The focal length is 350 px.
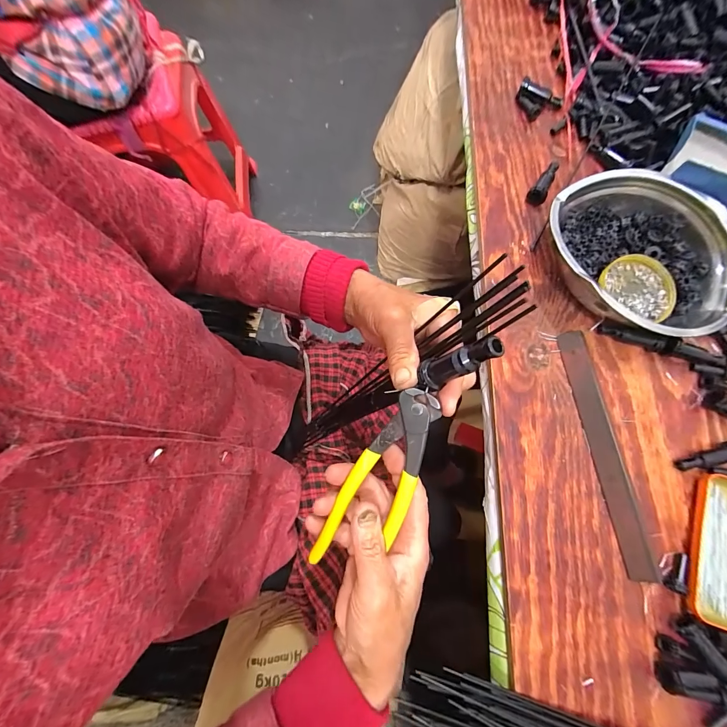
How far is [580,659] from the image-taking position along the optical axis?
1.091 feet

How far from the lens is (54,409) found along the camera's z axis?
0.528ft

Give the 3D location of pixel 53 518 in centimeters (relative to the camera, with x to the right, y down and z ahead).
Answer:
(-13.7, 6.9, 15.6)

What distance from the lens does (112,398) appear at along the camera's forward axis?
18.7 centimetres

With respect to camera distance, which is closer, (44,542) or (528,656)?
(44,542)

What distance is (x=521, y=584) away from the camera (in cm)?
34.8

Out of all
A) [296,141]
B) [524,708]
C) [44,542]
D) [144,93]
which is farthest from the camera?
[296,141]

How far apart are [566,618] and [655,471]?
18.7 cm

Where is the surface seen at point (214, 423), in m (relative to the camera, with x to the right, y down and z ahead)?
(-0.120, 0.048, 0.282)

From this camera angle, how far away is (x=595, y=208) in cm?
43.6

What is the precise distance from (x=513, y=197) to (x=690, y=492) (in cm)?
41.3

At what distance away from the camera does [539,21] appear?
22.47 inches

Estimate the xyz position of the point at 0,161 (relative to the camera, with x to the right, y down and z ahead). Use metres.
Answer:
(-0.163, -0.090, 0.161)

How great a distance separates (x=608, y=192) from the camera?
42.4cm

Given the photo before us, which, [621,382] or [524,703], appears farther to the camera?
[621,382]

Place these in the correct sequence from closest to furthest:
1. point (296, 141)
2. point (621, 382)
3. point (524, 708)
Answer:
point (524, 708) < point (621, 382) < point (296, 141)

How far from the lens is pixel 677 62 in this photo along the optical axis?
19.26 inches

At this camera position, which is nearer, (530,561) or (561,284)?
(530,561)

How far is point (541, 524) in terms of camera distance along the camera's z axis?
0.36 m

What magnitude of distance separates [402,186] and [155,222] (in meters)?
0.90

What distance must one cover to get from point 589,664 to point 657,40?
32.40 inches

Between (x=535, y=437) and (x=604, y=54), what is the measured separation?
0.58 metres

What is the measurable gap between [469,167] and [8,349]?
1.853 ft
